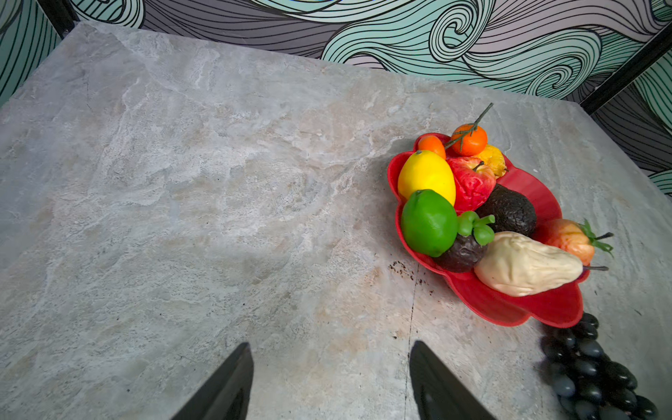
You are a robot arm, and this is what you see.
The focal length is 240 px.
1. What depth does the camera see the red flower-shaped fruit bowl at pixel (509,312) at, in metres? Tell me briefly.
0.232 m or so.
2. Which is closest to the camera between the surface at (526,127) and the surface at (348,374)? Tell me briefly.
The surface at (348,374), I think.
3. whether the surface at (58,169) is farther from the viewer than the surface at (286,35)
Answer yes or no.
no
